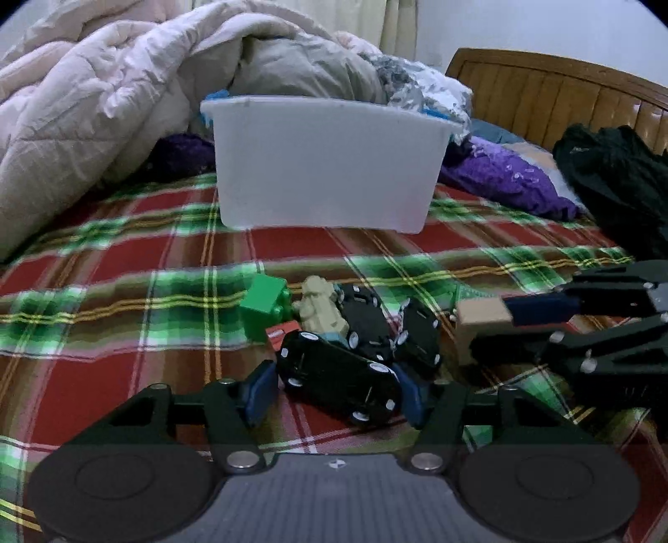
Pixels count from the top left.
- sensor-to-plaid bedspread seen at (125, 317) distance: 19.5 centimeters
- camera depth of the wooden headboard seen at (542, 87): 86.0 centimeters
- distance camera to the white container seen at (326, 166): 29.3 centimeters
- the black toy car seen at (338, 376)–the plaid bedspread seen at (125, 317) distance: 16.9 centimeters
